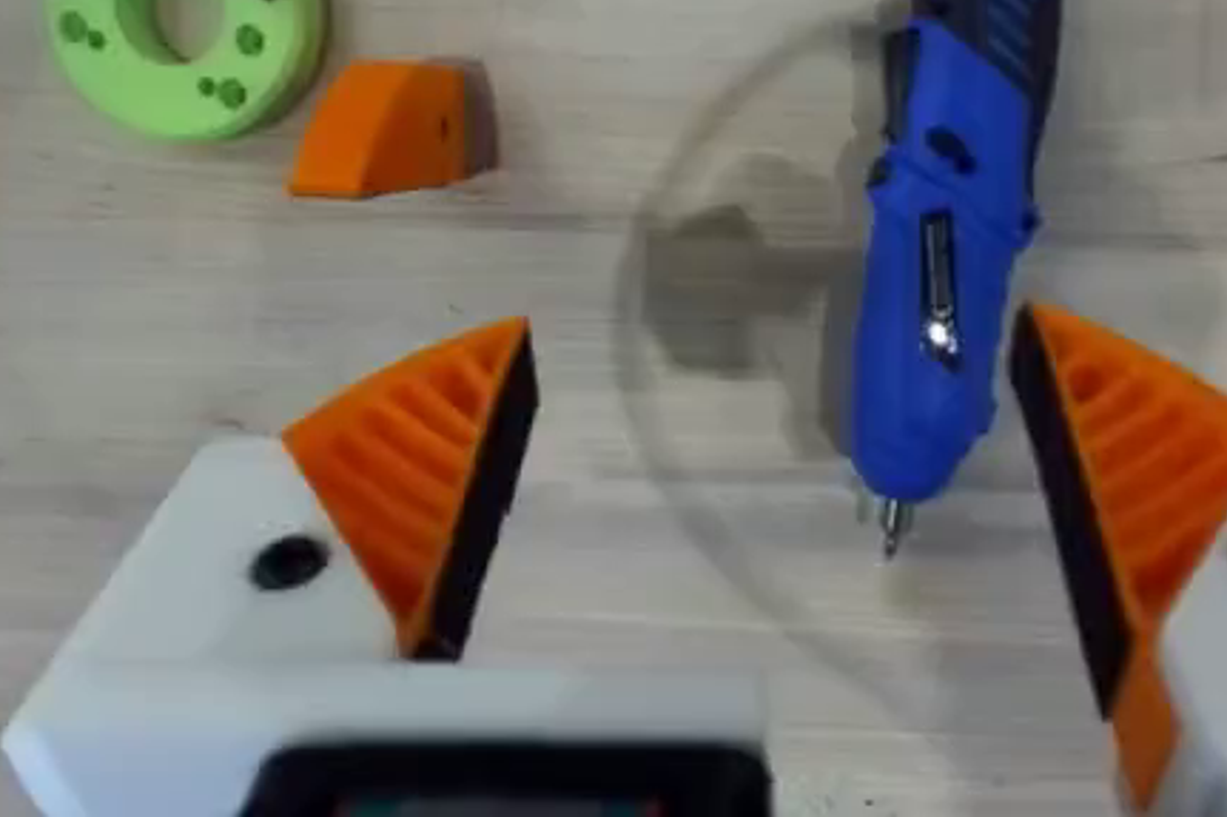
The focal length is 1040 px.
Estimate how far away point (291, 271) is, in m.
0.376
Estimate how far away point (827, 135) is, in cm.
35.8
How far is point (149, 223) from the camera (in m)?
0.376
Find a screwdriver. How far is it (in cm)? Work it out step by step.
Pixel: (957, 197)
Edges: (867, 193), (1037, 214)
Apparent span = √((1037 − 867)² + (214 − 193)²) = 171 px
Real span ≈ 5.3 cm
Distance = focal length × real span / apparent span = 1040 × 5.3 / 171 = 32.2 cm
